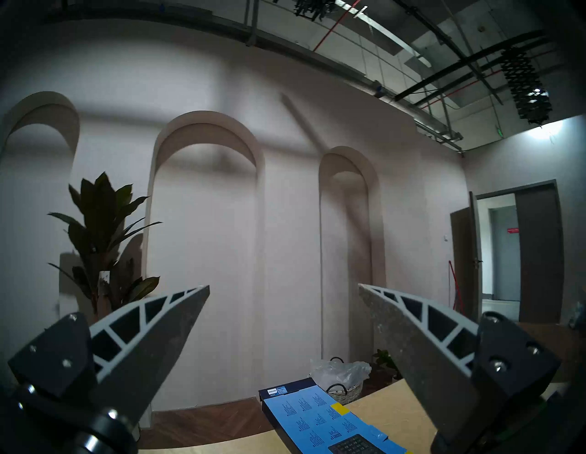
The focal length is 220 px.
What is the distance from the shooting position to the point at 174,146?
1626mm

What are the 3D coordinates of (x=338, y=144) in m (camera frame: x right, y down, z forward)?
(0.488, -0.786, 2.121)

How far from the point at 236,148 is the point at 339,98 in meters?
1.24

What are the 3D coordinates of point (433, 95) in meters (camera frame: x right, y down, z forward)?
(2.482, -2.220, 3.347)

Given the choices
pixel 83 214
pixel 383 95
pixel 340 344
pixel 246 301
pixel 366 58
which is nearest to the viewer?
pixel 83 214

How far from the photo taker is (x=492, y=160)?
10.950 ft

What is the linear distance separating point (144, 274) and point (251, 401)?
1.26 meters

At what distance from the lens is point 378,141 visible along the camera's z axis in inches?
94.82

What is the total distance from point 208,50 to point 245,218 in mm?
1443

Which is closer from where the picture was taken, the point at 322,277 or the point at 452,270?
the point at 322,277

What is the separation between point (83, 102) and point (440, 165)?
14.847ft

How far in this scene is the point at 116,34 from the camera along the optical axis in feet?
4.24

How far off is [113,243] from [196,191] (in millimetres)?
712

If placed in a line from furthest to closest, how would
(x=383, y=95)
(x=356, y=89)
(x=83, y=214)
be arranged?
1. (x=383, y=95)
2. (x=356, y=89)
3. (x=83, y=214)

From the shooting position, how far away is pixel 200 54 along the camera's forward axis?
1600 mm

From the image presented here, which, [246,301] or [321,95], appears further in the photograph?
[321,95]

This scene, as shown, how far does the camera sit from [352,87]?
235.8cm

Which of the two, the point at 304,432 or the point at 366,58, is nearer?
the point at 304,432

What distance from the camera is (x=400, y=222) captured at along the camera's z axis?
2383 mm

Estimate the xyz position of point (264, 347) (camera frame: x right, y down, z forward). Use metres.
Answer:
(-0.168, 0.880, 1.542)

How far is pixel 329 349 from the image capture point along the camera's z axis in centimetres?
200.0

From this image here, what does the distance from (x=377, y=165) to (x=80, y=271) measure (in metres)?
2.63

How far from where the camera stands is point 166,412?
1320 mm
